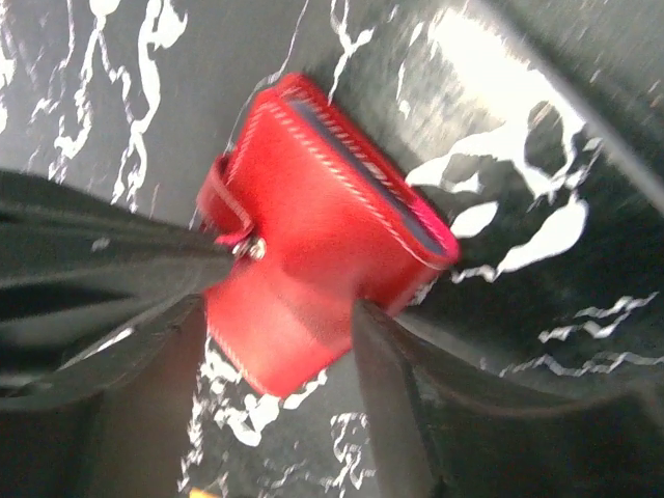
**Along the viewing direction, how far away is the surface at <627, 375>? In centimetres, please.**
11.9cm

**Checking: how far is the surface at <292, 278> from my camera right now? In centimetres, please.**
15.5cm

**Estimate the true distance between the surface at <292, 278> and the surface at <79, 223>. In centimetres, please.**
7.2cm

